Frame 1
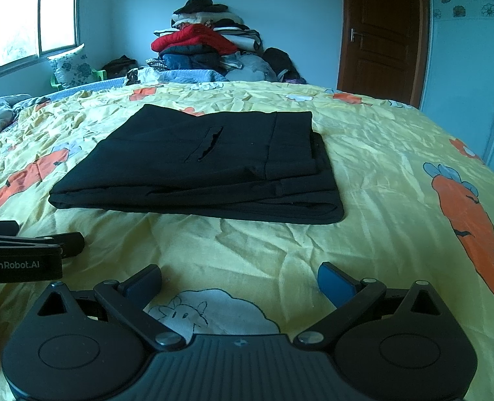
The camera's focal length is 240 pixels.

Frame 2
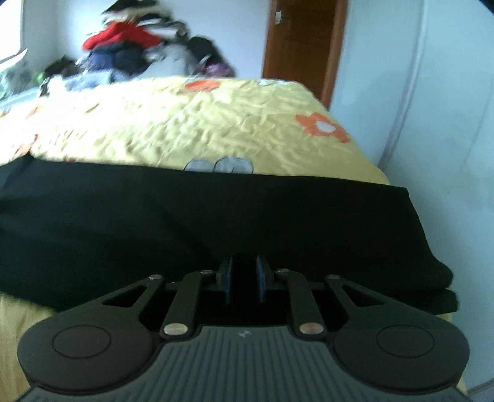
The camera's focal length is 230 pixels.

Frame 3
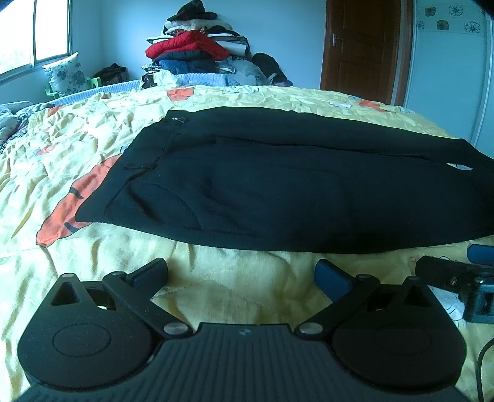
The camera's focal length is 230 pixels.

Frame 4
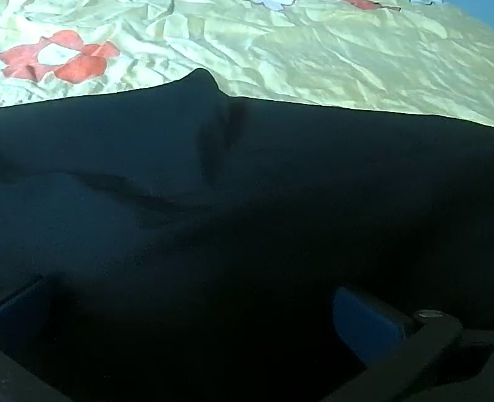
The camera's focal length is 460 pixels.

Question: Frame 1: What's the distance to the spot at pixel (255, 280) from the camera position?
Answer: ~139 millimeters.

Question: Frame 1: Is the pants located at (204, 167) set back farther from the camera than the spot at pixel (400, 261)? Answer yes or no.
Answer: Yes.

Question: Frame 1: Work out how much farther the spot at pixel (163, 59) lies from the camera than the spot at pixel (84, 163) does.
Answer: ~1352 millimeters.

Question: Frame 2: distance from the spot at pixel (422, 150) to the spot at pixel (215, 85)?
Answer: ~558 millimeters.

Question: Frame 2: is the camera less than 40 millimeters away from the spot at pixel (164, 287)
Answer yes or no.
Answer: No.

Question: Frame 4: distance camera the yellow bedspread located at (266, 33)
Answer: ~396 millimeters.

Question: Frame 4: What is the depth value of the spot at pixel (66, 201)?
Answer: ~160 millimeters.

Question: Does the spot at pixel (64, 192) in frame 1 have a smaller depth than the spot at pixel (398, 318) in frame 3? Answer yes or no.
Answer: No.

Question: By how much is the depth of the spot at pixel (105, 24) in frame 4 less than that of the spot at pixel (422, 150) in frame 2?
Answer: 128 millimeters.

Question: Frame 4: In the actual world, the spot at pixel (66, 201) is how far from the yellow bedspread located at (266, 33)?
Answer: ~294 millimeters.

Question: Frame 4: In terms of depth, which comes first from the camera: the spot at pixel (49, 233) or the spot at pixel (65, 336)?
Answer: The spot at pixel (65, 336).

